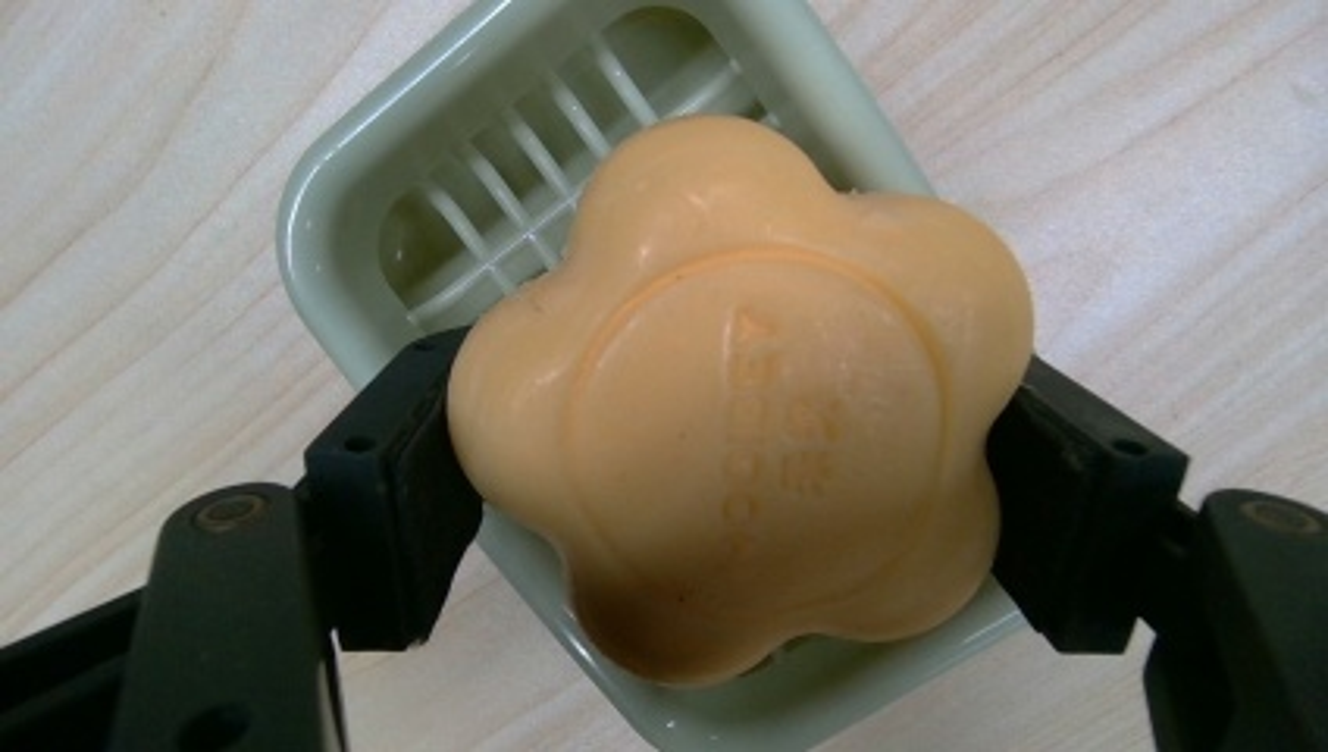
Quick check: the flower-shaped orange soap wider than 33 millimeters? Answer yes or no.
Yes.
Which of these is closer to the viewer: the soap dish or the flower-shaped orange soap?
flower-shaped orange soap
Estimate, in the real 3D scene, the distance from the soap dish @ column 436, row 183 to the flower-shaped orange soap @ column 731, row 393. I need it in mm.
67
